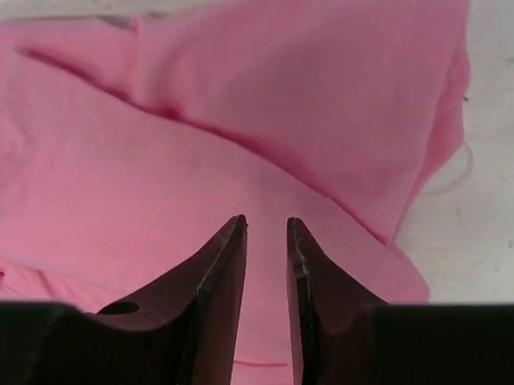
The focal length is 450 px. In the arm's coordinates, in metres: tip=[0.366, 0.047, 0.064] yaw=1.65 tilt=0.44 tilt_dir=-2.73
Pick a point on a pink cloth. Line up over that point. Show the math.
Pink cloth: pixel (91, 147)
Spot straight below the gripper: (281, 181)
Offset right in the picture ~ -0.080 m
Offset up in the picture ~ 0.009 m
Picture right, in the arm's axes = (cos(yaw), sin(yaw)) = (cos(1.65), sin(1.65)) = (-0.079, 0.997)
Picture up, in the arm's axes = (-sin(yaw), cos(yaw)) = (-0.997, -0.079)
Move = offset right * picture right + offset up * picture up = -0.080 * (-0.079, 0.997) + 0.009 * (-0.997, -0.079) = (-0.003, -0.080) m
Goal = tip + move = (0.366, 0.047) + (-0.003, -0.080) = (0.363, -0.033) m
Length of the move = sqrt((-0.003)**2 + (-0.080)**2) = 0.080 m
Lined up already (within 0.02 m)? 0.080 >= 0.02, so no
